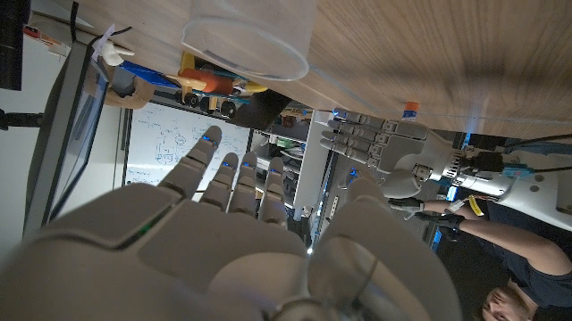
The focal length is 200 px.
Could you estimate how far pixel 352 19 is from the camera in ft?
0.72

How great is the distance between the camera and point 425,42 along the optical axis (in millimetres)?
228

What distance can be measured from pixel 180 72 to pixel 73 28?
0.21 metres

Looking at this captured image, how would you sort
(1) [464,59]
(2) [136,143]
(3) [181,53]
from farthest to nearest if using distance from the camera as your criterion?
(2) [136,143]
(3) [181,53]
(1) [464,59]

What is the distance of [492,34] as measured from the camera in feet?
0.63

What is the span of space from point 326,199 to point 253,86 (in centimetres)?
153.7

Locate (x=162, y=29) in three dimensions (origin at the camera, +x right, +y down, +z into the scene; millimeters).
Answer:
(-225, -235, 371)

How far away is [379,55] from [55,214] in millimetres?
680

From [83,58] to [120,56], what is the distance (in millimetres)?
484

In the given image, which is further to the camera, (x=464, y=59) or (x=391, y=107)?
(x=391, y=107)

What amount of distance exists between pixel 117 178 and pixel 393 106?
2.16m

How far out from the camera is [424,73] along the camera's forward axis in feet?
1.00

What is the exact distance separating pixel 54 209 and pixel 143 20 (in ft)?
1.28

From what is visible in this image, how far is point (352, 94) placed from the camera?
510mm

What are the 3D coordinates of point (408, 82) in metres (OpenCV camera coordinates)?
(0.223, -0.135, 0.348)

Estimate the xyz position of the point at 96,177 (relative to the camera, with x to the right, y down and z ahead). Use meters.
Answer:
(-1.574, 0.099, 1.684)

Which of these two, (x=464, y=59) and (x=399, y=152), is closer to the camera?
(x=464, y=59)

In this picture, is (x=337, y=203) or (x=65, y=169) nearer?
(x=65, y=169)

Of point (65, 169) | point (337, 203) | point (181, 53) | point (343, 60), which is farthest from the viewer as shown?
point (337, 203)

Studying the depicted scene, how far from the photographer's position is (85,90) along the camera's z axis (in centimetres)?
40.0

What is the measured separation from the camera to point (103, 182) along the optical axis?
5.628ft

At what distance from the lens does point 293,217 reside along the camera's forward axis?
2022mm

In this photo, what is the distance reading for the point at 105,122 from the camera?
1629mm
